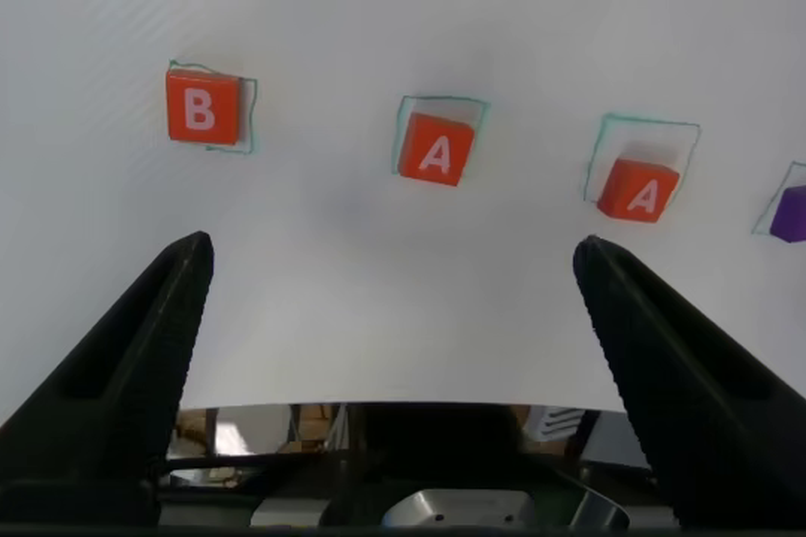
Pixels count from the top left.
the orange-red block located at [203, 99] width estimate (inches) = 1.2
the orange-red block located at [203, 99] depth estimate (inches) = 8.4
